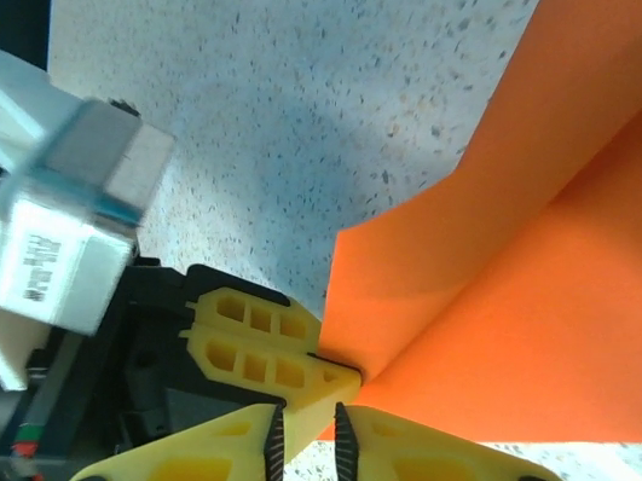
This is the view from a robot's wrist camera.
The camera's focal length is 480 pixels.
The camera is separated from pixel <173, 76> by 0.312 metres.
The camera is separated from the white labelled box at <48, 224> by 0.088 metres.
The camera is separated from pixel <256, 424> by 0.078 metres.
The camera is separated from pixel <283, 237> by 0.234 metres.
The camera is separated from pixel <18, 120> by 0.111 metres.
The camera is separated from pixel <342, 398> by 0.162 metres.
